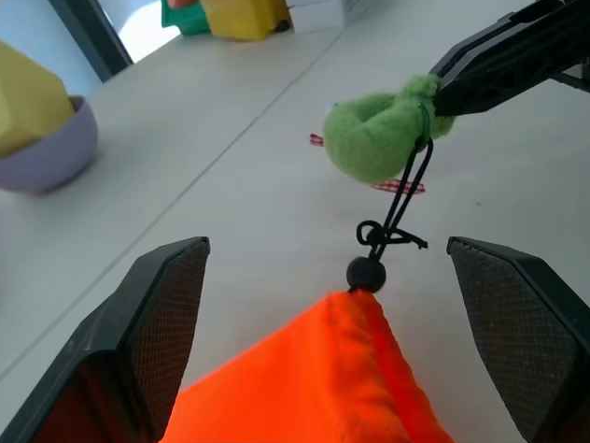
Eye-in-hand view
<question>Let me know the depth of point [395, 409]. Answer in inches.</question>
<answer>It's 4.3 in away.</answer>
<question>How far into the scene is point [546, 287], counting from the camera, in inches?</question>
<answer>Its depth is about 2.6 in.</answer>
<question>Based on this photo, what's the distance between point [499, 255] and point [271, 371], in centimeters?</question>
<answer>Close to 10.2 cm.</answer>
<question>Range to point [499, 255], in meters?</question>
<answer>Point [499, 255] sits about 0.079 m away.</answer>
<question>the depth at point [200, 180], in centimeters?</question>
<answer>Roughly 30.2 cm from the viewpoint.</answer>
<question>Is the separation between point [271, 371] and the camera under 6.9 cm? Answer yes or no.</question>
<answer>No.</answer>
